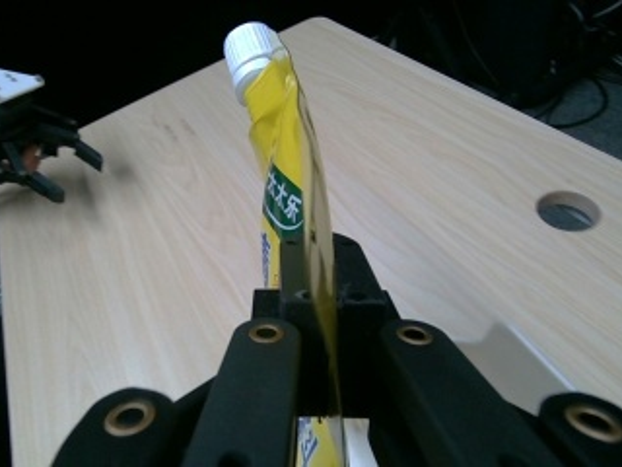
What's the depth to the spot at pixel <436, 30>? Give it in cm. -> Approximately 146.5 centimetres.
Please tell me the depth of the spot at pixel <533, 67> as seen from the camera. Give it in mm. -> The camera is 1346 millimetres from the spot at pixel <533, 67>.
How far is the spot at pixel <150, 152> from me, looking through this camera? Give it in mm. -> 568 millimetres.
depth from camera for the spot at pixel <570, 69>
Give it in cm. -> 141.9 centimetres.
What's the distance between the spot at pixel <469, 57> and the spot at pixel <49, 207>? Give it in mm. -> Just about 1396 millimetres.
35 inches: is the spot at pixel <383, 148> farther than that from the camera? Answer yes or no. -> no
